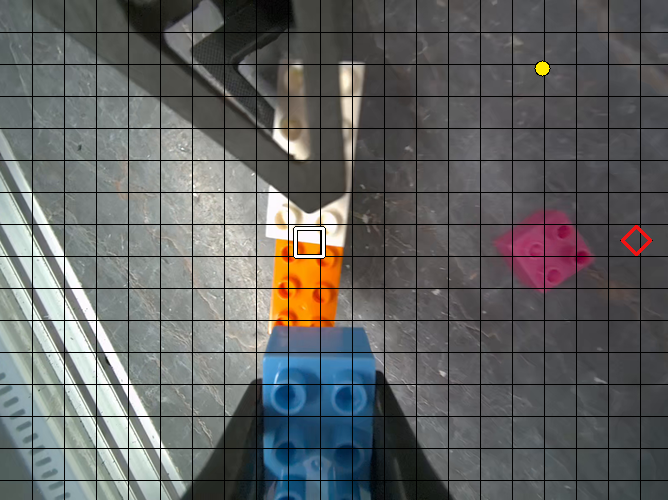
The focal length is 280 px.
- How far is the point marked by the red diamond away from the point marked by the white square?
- 8.0 inches
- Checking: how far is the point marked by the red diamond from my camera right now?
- 7.2 inches
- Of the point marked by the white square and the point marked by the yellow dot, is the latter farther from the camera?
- Yes
